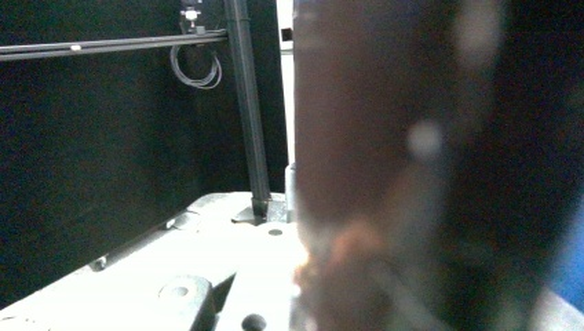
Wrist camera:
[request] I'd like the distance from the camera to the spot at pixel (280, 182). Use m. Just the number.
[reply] 1.78
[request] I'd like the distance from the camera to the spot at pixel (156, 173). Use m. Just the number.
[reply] 1.54
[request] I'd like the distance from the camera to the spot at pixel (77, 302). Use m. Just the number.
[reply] 1.23
